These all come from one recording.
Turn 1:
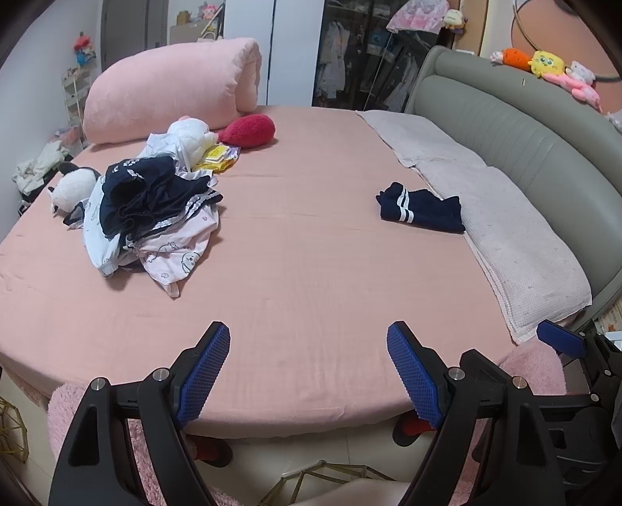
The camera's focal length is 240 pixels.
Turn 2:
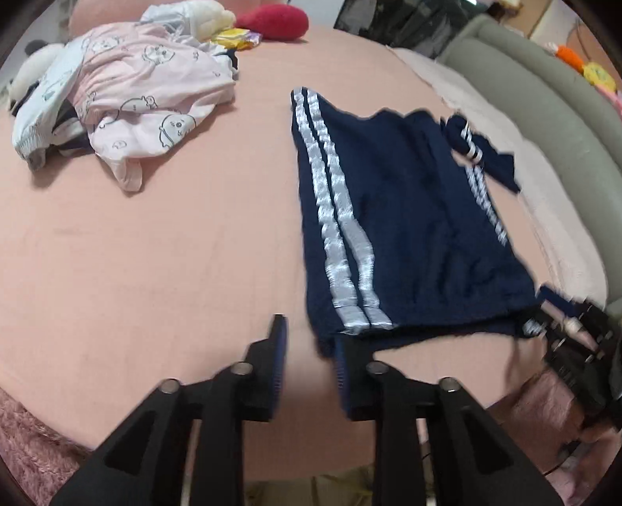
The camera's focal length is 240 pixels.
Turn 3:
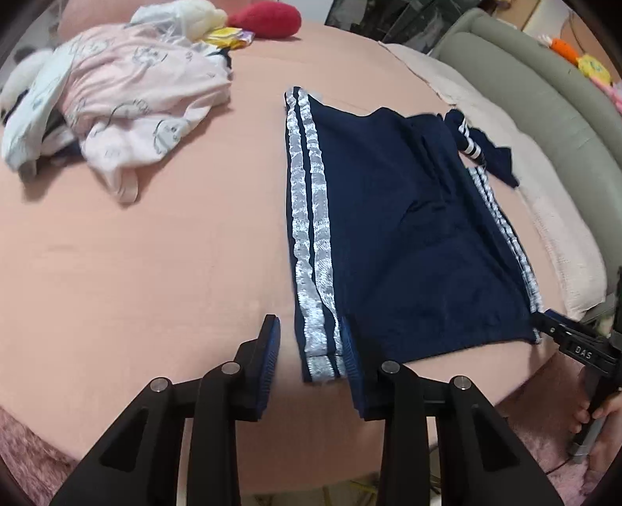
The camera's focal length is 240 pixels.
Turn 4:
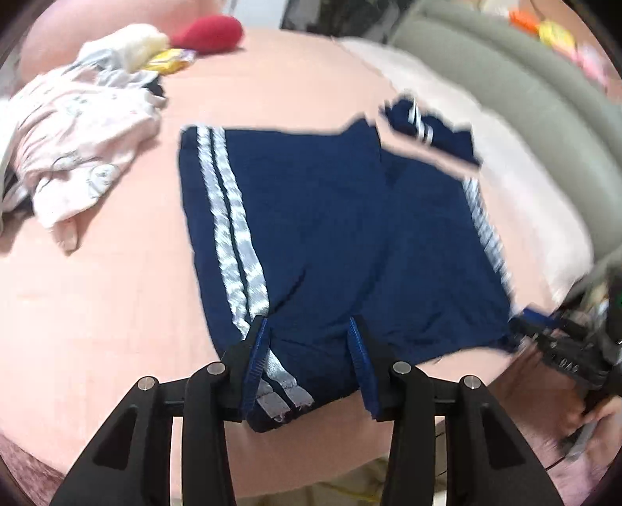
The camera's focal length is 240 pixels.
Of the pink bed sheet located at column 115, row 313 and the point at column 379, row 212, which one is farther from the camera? Of the point at column 379, row 212 and the pink bed sheet located at column 115, row 313, the one farther from the camera is the point at column 379, row 212.
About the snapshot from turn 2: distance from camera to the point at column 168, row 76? The z-distance from the camera to the point at column 168, row 76 is 158mm.
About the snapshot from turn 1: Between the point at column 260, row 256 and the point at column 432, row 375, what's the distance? Taking depth into account, the point at column 260, row 256 and the point at column 432, row 375 are 369mm apart.
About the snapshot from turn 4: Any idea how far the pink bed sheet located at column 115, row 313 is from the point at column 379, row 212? In the real scene, the pink bed sheet located at column 115, row 313 and the point at column 379, row 212 are separated by 208mm, point to point.
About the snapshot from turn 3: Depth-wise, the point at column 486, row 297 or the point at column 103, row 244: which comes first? The point at column 486, row 297 and the point at column 103, row 244 differ in depth, and the closer of them is the point at column 103, row 244.
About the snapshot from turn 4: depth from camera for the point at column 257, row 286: The point at column 257, row 286 is at a depth of 134mm.
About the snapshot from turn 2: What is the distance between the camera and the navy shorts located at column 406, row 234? The camera sees the navy shorts located at column 406, row 234 at a depth of 182mm.
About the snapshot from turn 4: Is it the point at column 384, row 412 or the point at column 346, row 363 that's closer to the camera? Out of the point at column 384, row 412 and the point at column 346, row 363, closest to the camera is the point at column 384, row 412.
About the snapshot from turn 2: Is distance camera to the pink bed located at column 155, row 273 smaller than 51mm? No
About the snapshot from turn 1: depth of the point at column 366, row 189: Measured from the camera, the point at column 366, row 189 is 613mm away.
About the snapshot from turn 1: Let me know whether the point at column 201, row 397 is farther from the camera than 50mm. Yes
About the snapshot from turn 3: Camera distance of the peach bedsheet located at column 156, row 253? The z-distance from the camera to the peach bedsheet located at column 156, row 253 is 127mm.
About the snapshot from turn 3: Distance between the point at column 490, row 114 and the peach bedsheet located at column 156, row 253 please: A string stretched from the point at column 490, row 114 to the peach bedsheet located at column 156, row 253 would measure 927mm.
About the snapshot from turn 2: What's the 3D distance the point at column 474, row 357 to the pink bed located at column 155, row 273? The Euclidean distance from the point at column 474, row 357 to the pink bed located at column 155, row 273 measures 248mm.
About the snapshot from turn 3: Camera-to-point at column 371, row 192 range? The z-distance from the camera to the point at column 371, row 192 is 183mm.
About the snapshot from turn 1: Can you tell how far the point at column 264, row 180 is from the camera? The point at column 264, row 180 is at a depth of 592mm.
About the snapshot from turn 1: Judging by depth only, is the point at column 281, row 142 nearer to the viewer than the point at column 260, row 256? No
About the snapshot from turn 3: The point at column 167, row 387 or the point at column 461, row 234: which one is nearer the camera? Between the point at column 167, row 387 and the point at column 461, row 234, the one more in the foreground is the point at column 167, row 387.
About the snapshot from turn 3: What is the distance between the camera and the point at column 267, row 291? The range from the camera to the point at column 267, row 291 is 138mm.
